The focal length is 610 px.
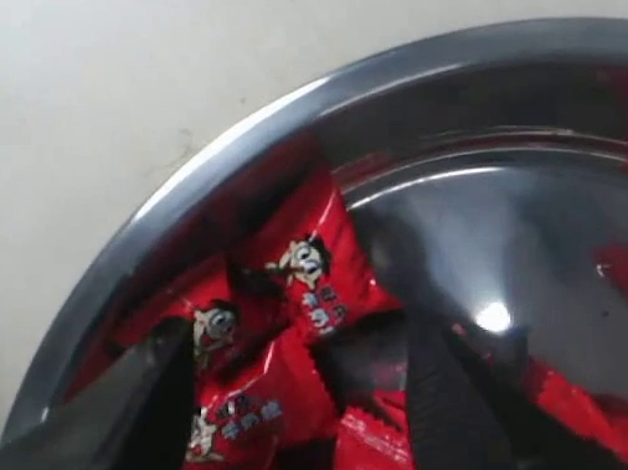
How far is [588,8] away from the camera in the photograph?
15.2cm

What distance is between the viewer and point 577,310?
0.154m

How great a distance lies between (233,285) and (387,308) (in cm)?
3.9

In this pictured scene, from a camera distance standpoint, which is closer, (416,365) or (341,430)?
(416,365)

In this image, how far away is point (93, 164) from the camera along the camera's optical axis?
0.160m

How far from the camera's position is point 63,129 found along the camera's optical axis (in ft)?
0.525

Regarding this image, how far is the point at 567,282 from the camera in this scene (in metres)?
0.154

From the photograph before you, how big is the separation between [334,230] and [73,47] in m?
0.085

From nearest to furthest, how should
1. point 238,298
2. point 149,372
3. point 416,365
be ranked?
point 149,372, point 416,365, point 238,298

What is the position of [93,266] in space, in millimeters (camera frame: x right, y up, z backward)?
(-43, -6, -120)

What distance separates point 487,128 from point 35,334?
12.6 cm

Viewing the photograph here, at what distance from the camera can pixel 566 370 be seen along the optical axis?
0.508ft

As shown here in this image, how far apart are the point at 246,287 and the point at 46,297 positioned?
0.058m

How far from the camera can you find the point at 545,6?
153mm

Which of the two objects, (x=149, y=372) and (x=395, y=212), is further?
(x=395, y=212)

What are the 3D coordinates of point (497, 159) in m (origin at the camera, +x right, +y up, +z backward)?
(0.045, 0.019, -0.151)

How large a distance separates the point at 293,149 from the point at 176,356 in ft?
0.157

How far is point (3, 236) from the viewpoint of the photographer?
0.531 ft

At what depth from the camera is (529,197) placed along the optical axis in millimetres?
153

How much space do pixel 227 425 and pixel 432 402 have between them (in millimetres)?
58

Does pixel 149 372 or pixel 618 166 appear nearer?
pixel 149 372

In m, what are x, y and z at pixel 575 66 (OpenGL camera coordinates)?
(0.050, 0.032, -0.116)

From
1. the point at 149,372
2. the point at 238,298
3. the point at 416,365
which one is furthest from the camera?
the point at 238,298
